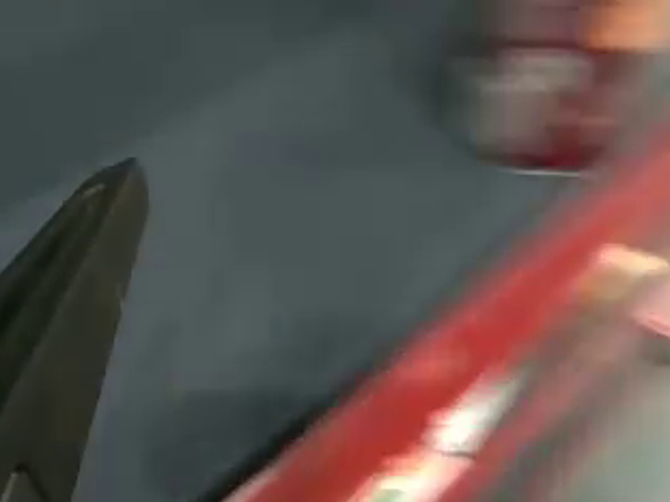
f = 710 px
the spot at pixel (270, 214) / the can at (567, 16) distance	13 centimeters
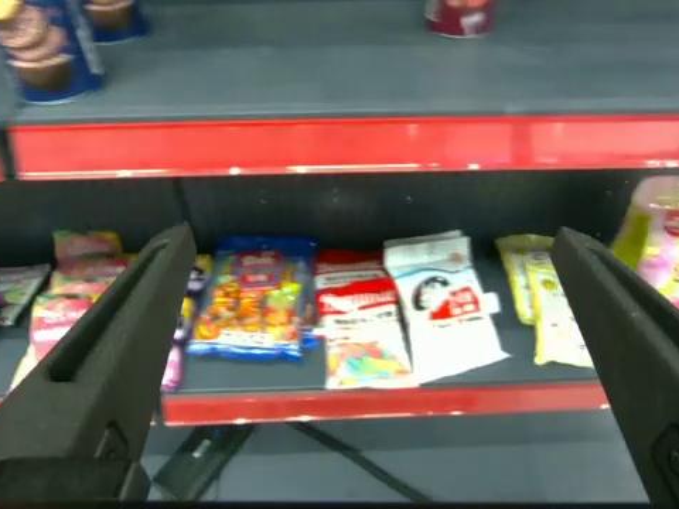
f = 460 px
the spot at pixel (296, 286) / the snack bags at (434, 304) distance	21 centimeters
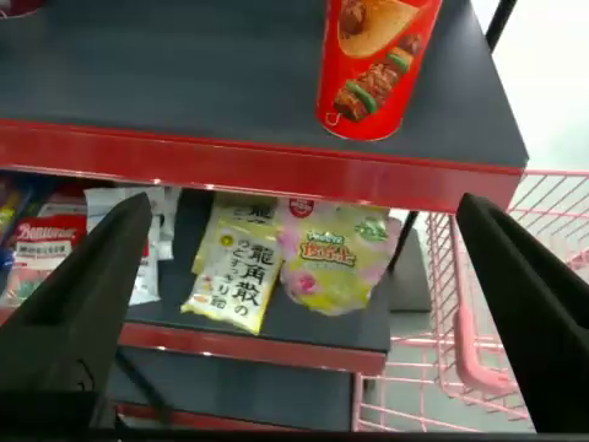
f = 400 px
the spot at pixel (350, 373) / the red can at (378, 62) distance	87 centimeters
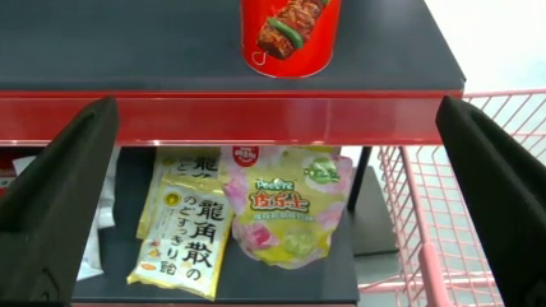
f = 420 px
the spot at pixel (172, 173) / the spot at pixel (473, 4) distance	196 centimeters
